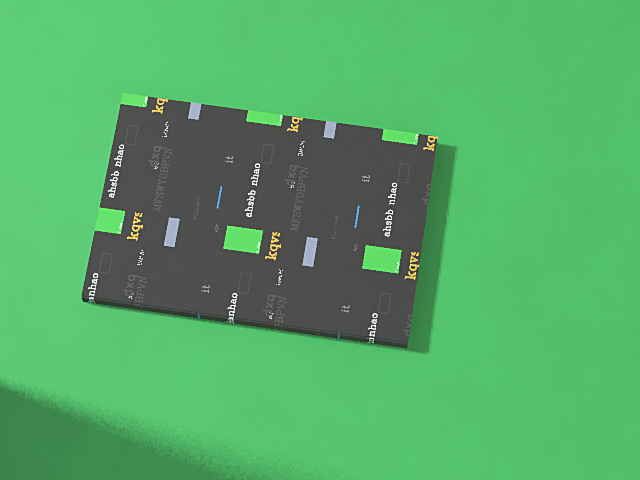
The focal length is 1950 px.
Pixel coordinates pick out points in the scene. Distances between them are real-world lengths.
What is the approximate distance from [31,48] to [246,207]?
0.582ft

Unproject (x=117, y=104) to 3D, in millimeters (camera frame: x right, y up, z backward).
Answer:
(-127, 85, -1218)

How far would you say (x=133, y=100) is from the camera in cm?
120.9

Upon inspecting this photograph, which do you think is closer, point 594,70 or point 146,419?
point 146,419

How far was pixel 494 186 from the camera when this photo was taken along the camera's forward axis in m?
1.199

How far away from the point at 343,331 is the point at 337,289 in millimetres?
27

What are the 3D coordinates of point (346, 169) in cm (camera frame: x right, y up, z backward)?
(1.6, 4.3, -119.3)

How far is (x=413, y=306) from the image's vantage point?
46.14 inches

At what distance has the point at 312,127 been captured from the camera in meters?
1.203

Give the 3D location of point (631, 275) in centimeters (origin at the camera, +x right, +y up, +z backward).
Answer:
(18.8, -2.1, -117.8)

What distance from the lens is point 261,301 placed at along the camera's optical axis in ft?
3.818

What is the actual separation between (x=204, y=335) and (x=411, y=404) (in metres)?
0.130

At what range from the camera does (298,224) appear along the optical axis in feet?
3.873

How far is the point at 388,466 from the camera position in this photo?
113.8cm

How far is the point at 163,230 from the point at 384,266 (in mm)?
135

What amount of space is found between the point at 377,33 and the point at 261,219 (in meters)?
0.148

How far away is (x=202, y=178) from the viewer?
119.1cm

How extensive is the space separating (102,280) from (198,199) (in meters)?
0.077

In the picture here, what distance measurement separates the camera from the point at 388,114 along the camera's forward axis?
1216mm
